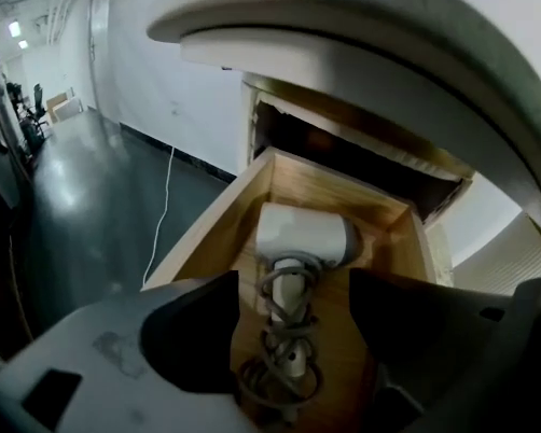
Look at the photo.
Measured from the camera, point (x=185, y=165) is 1.14 meters away.
Along the camera's viewing axis, the open wooden drawer at (x=206, y=229) is 0.12 meters out.
The distance from the camera to point (x=287, y=269) is 0.15 meters.
The scene depth at the white hair dryer at (x=303, y=237) is 0.17 meters.
The range from the camera to point (x=218, y=164) is 0.99 meters.
The image puts point (x=162, y=155) at a depth of 1.18 meters.
The estimated distance from the white hair dryer at (x=303, y=237) to the open wooden drawer at (x=206, y=229) is 0.09 meters.
Looking through the camera, point (x=290, y=223) is about 0.17 meters away.
